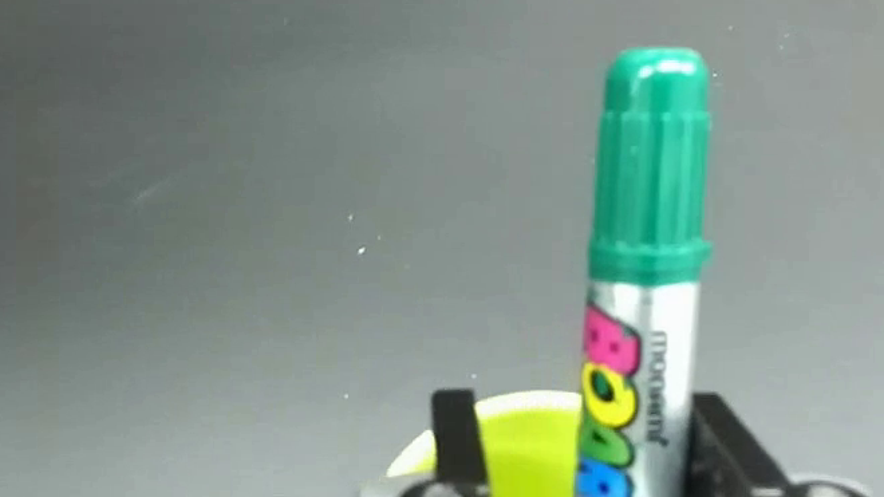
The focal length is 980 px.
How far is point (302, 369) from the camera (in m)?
0.29
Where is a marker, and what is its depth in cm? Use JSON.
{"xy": [648, 251], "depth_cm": 14.8}
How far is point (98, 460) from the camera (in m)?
0.26
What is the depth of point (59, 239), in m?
0.29
